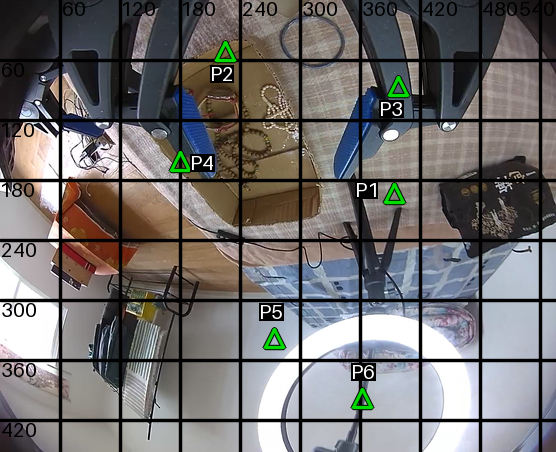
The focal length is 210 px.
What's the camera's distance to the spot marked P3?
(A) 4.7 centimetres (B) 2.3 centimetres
A
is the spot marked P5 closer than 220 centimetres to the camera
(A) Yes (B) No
A
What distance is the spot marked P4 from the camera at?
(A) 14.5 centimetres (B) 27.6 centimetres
B
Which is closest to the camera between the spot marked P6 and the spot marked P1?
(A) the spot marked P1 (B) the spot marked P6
B
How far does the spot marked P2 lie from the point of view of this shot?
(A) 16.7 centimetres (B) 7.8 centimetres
A
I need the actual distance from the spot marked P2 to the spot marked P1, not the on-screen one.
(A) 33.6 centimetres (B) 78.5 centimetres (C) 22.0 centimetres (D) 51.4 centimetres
A
